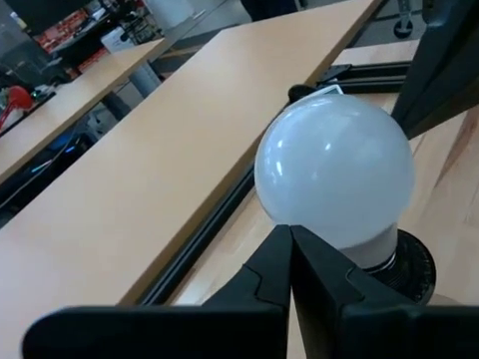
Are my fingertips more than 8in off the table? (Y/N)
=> Y
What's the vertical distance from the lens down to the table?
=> The camera is at 14.4in.
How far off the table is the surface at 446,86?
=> Its height is 11.3in.
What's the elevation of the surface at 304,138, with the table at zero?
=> Its height is 11.6in.
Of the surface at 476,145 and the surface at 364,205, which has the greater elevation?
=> The surface at 364,205 is higher.
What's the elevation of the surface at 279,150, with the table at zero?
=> Its height is 11.6in.
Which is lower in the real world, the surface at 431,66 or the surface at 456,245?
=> It's the surface at 456,245.
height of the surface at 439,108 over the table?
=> It's 11.1in up.
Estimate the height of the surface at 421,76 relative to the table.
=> Its height is 11.5in.
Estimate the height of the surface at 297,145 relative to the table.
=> It's 11.6in up.
